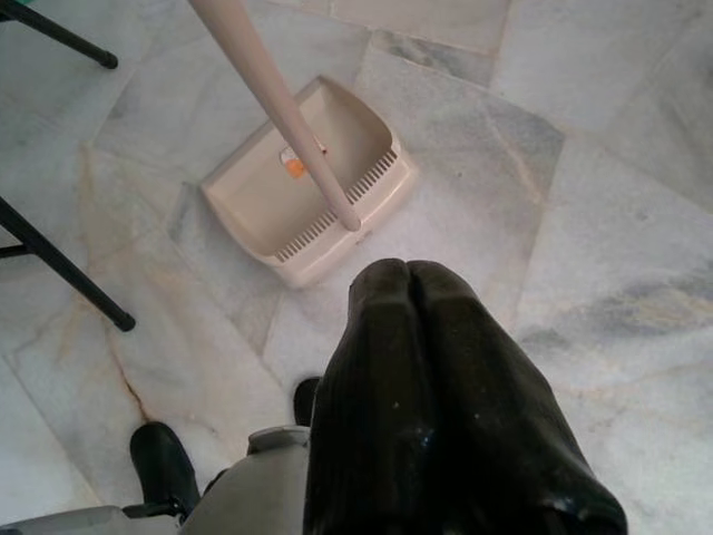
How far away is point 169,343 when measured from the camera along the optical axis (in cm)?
65.5

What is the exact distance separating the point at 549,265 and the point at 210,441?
1.747 ft

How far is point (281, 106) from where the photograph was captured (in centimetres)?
23.6

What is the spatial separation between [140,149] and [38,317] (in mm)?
298

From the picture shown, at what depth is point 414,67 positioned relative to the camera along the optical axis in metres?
0.680

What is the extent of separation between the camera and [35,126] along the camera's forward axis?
74.2 cm

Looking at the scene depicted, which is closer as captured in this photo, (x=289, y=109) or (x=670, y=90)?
(x=289, y=109)

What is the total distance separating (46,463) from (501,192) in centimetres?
76.1

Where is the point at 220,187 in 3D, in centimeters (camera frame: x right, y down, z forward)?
(-20.5, -11.3, 66.6)

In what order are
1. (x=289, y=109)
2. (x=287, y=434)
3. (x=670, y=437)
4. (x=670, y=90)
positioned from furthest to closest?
(x=670, y=90) > (x=670, y=437) > (x=287, y=434) > (x=289, y=109)

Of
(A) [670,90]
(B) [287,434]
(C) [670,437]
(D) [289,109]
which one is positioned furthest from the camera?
(A) [670,90]

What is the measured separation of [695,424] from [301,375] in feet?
1.692

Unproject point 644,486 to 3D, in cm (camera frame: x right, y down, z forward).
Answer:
(36.2, 28.2, 57.1)

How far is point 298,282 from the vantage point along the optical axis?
58.0cm

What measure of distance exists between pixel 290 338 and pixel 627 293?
466 mm

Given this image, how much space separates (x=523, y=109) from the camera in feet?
2.157

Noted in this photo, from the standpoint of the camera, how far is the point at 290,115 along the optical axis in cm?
24.8

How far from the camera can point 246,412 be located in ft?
2.068

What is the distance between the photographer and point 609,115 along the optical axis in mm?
646

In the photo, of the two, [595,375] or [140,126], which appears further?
[140,126]

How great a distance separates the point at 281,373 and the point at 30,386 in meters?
0.381

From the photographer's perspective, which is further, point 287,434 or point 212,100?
point 212,100

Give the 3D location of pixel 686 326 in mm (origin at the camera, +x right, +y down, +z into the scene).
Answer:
(434, 82, 594)
